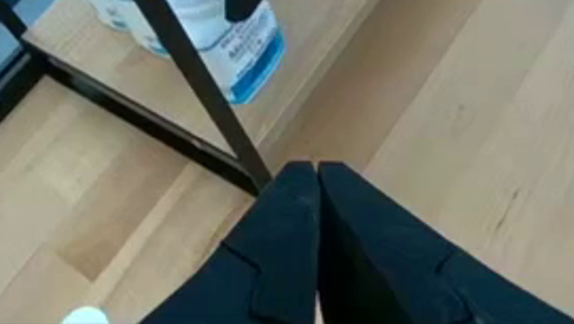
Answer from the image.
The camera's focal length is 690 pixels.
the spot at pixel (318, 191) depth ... 10 centimetres
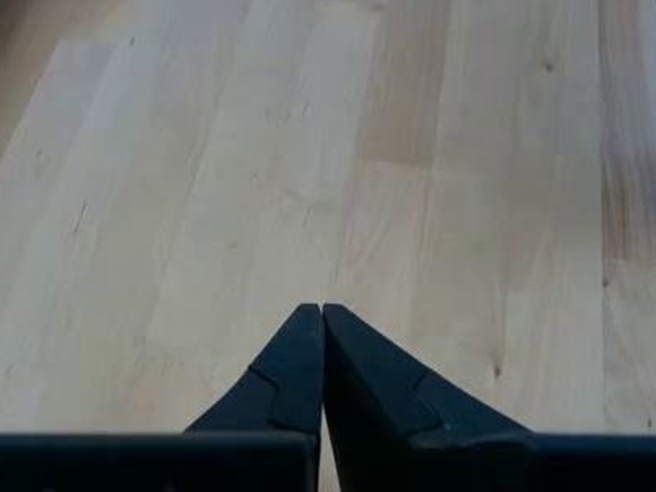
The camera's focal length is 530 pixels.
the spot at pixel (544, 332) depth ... 29 centimetres
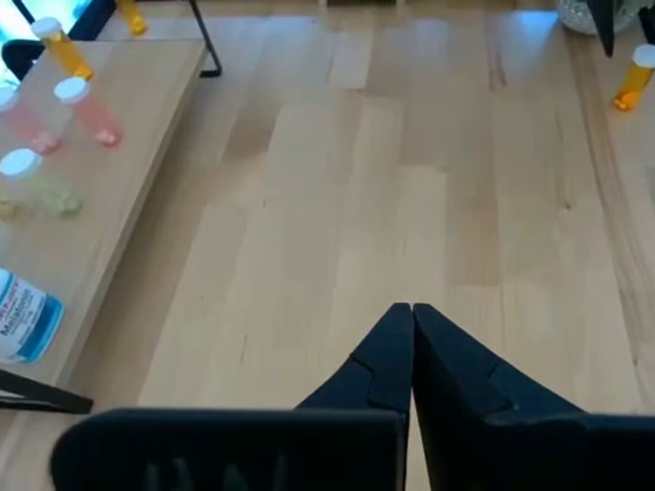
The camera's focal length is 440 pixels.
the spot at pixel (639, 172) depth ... 41 centimetres
